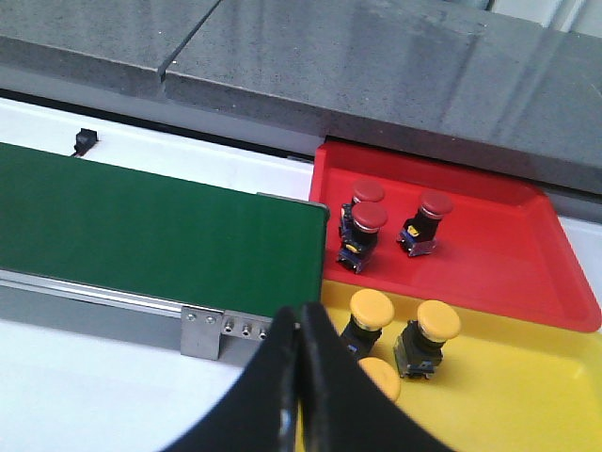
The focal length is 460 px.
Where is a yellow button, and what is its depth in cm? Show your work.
Pixel: (439, 324)
Endpoints: (429, 300), (448, 339)
Size in pixels = √((448 - 429)² + (339 - 300)²) = 43 px
Actual size ≈ 3.6 cm
Distance from the camera = focal length · actual size / size in pixels = 460 · 3.6 / 43 = 38.5 cm
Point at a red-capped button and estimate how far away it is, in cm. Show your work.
Pixel: (367, 190)
Endpoints: (353, 190), (384, 190)
Size in pixels = 384 - 353 = 31 px
Actual size ≈ 3.5 cm
Distance from the camera = focal length · actual size / size in pixels = 460 · 3.5 / 31 = 51.9 cm
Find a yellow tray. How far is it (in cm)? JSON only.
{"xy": [514, 385], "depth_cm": 44.6}
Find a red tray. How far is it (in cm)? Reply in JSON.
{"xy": [502, 259], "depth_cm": 57.8}
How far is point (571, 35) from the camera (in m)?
1.05
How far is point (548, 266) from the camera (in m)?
0.57
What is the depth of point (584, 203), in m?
0.66
